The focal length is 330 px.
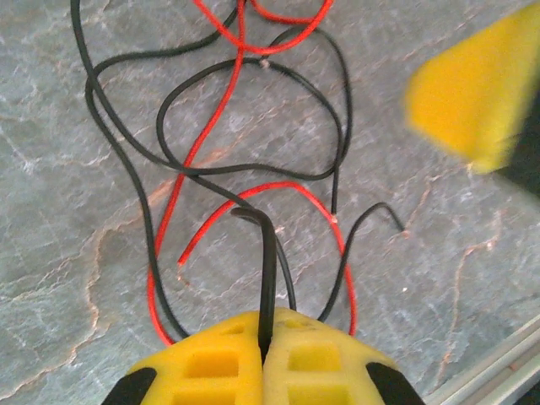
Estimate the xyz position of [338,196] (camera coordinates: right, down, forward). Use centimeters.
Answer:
(4.5, -0.4, 20.7)

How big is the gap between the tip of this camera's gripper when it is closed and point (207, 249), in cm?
8.5

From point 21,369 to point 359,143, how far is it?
0.211m

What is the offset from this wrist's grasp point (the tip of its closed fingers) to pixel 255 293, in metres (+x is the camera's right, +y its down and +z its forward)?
(-0.007, 0.014, 0.087)

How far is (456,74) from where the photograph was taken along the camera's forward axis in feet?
0.263

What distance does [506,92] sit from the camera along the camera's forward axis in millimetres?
68

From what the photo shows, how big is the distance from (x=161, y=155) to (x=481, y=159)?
13.7 cm

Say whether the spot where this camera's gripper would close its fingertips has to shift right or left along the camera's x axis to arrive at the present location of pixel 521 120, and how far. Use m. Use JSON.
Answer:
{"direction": "right", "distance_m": 0.050}

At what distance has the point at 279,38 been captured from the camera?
197mm

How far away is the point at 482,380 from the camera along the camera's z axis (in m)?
0.246

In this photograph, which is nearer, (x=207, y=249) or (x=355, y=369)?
(x=355, y=369)

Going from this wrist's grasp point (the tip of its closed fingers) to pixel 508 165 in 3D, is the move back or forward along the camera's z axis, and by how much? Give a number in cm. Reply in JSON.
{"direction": "back", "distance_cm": 2.5}

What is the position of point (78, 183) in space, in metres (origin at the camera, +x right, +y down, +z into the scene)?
(-0.085, -0.009, 0.150)

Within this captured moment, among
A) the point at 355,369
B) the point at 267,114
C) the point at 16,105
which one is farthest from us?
the point at 267,114

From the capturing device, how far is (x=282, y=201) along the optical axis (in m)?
0.191

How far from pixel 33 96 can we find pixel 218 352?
0.142 meters

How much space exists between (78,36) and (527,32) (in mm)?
171

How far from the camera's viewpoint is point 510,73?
68 millimetres

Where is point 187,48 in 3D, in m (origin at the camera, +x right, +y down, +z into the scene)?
(-0.041, -0.081, 0.173)

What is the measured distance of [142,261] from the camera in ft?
0.520

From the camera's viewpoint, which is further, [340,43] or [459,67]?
[340,43]

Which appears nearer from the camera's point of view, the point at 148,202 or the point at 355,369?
the point at 355,369

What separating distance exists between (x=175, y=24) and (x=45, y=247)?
0.416 feet

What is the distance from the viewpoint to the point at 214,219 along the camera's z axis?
0.570ft

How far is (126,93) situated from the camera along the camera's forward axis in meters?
0.161

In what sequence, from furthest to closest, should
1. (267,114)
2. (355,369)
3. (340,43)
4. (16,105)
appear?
(340,43), (267,114), (16,105), (355,369)

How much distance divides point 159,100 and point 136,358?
125mm
